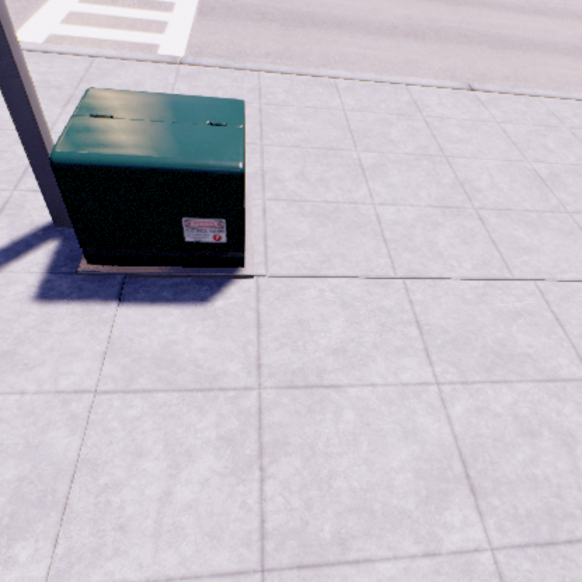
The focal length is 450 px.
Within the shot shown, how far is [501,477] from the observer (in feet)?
9.46

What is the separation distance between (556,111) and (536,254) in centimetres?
455

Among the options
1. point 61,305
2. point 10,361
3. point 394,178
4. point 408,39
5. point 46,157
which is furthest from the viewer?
point 408,39

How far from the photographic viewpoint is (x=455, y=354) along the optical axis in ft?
12.1

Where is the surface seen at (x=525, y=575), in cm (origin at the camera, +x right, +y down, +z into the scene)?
(142, 172, 243)

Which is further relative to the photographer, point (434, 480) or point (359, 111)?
point (359, 111)

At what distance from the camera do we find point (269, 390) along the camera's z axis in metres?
3.32

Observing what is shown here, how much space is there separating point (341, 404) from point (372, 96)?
5.95 m

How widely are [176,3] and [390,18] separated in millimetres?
5222

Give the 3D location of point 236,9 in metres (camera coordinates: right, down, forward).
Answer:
(-1.18, -6.41, 11.28)

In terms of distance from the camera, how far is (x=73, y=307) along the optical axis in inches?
150

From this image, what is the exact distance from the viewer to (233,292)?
4071 mm

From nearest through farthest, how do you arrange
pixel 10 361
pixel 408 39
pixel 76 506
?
pixel 76 506, pixel 10 361, pixel 408 39

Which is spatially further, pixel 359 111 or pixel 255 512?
pixel 359 111

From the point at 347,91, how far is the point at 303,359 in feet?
18.3

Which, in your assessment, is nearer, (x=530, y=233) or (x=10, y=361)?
(x=10, y=361)

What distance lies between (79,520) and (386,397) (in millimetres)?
2157

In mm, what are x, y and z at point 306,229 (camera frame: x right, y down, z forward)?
(186, -620, 4806)

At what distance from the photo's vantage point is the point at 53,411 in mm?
3102

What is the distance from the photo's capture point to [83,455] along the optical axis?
290 centimetres

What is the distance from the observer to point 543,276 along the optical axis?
4491 mm

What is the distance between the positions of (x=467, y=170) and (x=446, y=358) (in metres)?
3.39

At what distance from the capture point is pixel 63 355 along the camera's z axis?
136 inches
